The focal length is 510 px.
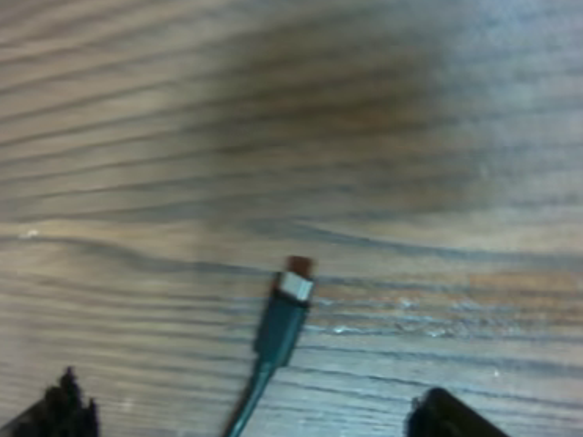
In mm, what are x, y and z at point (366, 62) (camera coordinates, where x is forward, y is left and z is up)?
(130, -19, 39)

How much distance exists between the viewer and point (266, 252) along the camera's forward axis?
14.7 centimetres

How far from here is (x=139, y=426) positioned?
170 mm

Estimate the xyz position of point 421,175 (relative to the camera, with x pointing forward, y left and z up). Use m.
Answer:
(0.134, -0.034, 0.011)

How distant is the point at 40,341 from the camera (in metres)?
0.169

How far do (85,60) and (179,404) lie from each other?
0.111 meters

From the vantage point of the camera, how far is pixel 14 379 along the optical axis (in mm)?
175

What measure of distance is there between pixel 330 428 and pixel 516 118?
10.3 centimetres

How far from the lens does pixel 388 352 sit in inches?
5.81

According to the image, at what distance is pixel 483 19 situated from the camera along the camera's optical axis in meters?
0.124

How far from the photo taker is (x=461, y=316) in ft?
0.464

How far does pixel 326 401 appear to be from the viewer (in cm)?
15.5

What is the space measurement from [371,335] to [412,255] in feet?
0.087

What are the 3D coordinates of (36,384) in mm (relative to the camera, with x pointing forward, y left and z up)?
(174, 90, -59)

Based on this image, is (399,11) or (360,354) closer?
(399,11)

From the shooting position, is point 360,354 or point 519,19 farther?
point 360,354

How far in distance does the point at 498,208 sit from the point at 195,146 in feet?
0.271

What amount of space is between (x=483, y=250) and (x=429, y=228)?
0.049 ft

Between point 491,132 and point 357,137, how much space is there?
3.3cm

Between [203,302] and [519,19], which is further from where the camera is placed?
[203,302]

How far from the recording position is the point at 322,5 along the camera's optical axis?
129 mm
